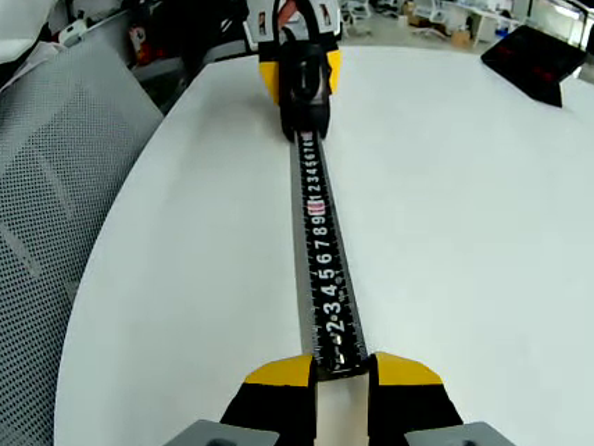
(1) How much distance separates the camera from the spot at pixel <120, 195>, in cm?
Solution: Approximately 24.3 cm
(2) Say whether the spot at pixel <504, 160> is located less than 56 cm from the camera that shot this.
Solution: Yes
(3) What distance separates the spot at pixel <435, 363> from the camera, in cm?
Solution: Approximately 12.5 cm
(4) Ranking the spot at pixel <533, 106> and the spot at pixel <219, 304> by distance from the camera, which comes out farther?
Solution: The spot at pixel <533, 106>
(5) Depth to the spot at pixel <501, 14>, please. Answer in cm.
Solution: Approximately 278.2 cm
(6) Compute the depth of the spot at pixel <146, 359> in camera coordinates. Answer in cm.
Solution: Approximately 14.0 cm
